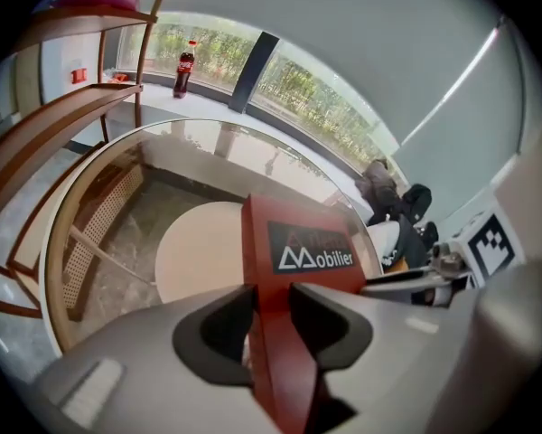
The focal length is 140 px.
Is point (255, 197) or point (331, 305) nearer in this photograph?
point (331, 305)

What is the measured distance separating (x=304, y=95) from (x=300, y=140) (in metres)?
0.257

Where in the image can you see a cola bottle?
(183, 70)

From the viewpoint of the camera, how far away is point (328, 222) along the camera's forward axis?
0.151 meters

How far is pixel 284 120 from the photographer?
616 mm

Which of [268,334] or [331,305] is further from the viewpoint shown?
[268,334]

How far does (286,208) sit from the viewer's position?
13.4 cm

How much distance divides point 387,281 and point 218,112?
27.07 inches

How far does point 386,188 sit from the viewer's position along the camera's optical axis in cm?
63.3

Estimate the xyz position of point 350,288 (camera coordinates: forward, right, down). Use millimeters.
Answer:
(128, 89, 80)

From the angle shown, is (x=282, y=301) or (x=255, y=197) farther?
(x=255, y=197)

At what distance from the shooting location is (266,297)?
9.7 centimetres

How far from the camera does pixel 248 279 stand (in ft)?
0.351

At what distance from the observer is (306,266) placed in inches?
4.68

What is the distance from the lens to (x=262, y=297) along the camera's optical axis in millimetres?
96

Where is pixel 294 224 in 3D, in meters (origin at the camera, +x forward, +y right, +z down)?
(0.130, 0.022, 0.007)

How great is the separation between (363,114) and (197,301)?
1010mm

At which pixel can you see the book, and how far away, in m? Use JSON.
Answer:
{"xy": [288, 284], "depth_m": 0.107}

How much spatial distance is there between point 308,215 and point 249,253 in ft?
0.241
